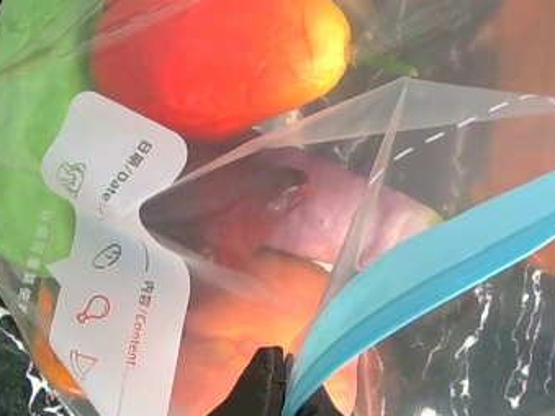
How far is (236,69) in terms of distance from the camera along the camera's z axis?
23.6cm

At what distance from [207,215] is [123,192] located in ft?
0.119

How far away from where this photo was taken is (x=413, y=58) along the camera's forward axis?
34.4cm

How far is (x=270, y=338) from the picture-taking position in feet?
0.757

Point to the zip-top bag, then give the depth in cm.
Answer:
(179, 210), 24.8 cm

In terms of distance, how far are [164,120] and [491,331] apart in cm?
32.3

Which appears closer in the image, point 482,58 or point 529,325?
point 482,58

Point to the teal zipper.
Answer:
[537,195]

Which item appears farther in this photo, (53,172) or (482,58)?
(482,58)

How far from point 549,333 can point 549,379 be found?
49 mm

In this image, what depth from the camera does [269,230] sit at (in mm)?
253

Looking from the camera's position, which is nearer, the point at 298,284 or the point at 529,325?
the point at 298,284

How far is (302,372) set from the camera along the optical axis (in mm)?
108

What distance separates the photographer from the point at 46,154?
9.27 inches

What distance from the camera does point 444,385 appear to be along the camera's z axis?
0.451m

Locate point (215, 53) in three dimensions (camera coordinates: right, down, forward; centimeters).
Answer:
(-2.2, -5.5, 23.6)

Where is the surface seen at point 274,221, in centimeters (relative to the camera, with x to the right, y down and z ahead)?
(-0.1, 0.6, 25.5)

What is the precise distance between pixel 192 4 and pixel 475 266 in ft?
0.565

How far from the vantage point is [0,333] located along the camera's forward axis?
0.288 metres
